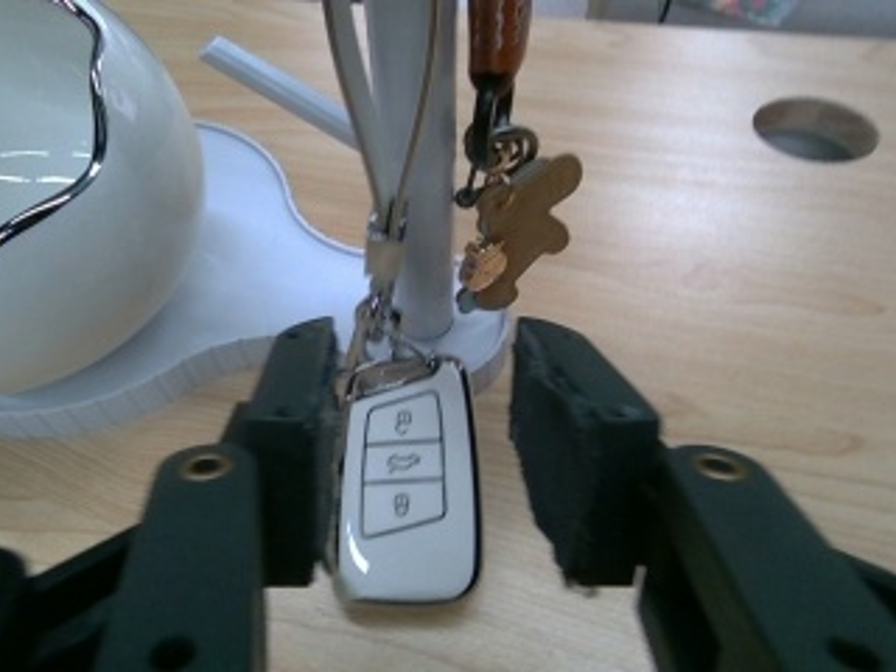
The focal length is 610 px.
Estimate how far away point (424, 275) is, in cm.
18.3
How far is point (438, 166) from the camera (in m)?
0.153
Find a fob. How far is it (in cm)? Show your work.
Location: (410, 516)
Edges: (408, 362), (408, 600)
Span in the image = 600 - 362 = 238 px
True span ≈ 6.2 cm
Distance from the camera = focal length * true span / span in the image = 610 * 6.2 / 238 = 15.9 cm
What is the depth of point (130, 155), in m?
0.158
